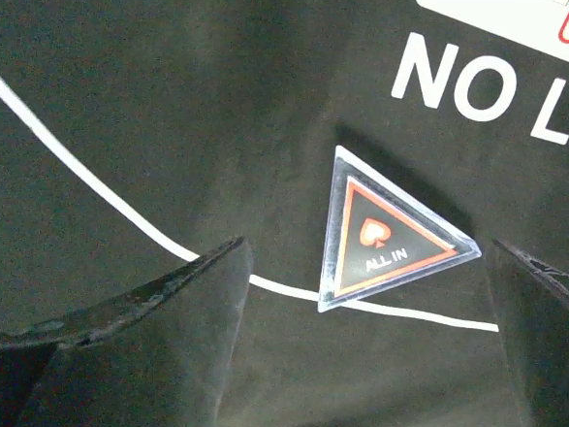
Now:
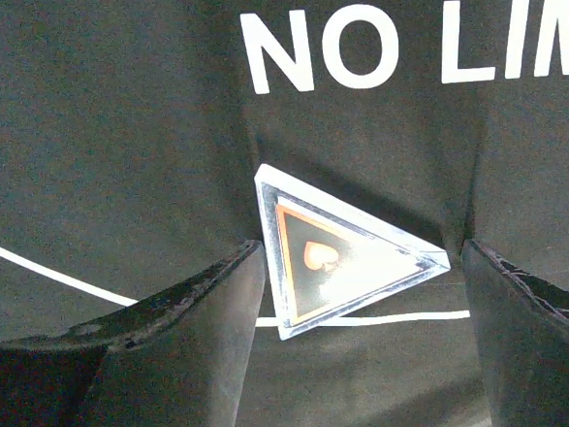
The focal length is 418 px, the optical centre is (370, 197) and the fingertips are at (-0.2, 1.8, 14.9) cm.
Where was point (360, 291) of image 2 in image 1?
[400, 270]
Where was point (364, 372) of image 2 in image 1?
[360, 360]
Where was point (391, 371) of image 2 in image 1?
[383, 363]
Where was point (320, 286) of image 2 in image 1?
[367, 262]
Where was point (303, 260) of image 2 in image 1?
[359, 235]
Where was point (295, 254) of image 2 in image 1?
[352, 228]
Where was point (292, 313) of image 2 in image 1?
[336, 285]
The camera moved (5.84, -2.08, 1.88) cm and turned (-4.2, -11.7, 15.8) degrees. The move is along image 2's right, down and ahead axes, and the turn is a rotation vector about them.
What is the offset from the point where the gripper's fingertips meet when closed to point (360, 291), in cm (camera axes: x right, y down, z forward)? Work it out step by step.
In image 1: (400, 270)
Lens distortion: small
Without the rotation = (400, 270) rotated by (4.2, 11.7, -15.8) degrees = (502, 218)
Shift in x = 502 − 360 = 142 px
Pixels from centre = 502 − 370 = 132 px
Depth = (focal length × move right − pixels from centre × move ahead) ÷ shift = (418 × 5.84 − 132 × 1.88) ÷ 142 = (2441.12 − 248.16) ÷ 142 = 2192.96 ÷ 142 = 15.4 cm
Right of the camera = (x − centre x) × depth ÷ focal length = (360 − 370) × 15.4 ÷ 418 = -0.4 cm
Down from the camera = (y − centre y) × depth ÷ focal length = (291 − 197) × 15.4 ÷ 418 = 3.5 cm
Offset = (right, down, depth) − fingertips = (-0.4, 3.5, 15.4) − (-0.2, 1.8, 14.9) = (-0.2, 1.7, 0.5) cm
Between the fingers? maybe
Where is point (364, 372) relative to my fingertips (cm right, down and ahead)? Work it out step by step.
In image 1: (360, 360)
Lens distortion: small
Without the rotation = (360, 360) rotated by (4.2, 11.7, -15.8) degrees = (485, 315)
Shift in x = 485 − 364 = 121 px
Pixels from centre = 485 − 370 = 115 px
Depth = (focal length × move right − pixels from centre × move ahead) ÷ shift = (418 × 5.84 − 115 × 1.88) ÷ 121 = (2441.12 − 216.2) ÷ 121 = 2224.92 ÷ 121 = 18.4 cm
Right of the camera = (x − centre x) × depth ÷ focal length = (364 − 370) × 18.4 ÷ 418 = -0.3 cm
Down from the camera = (y − centre y) × depth ÷ focal length = (372 − 197) × 18.4 ÷ 418 = 7.7 cm
Offset = (right, down, depth) − fingertips = (-0.3, 7.7, 18.4) − (-0.2, 1.8, 14.9) = (-0.1, 5.9, 3.5) cm
Between the fingers? no
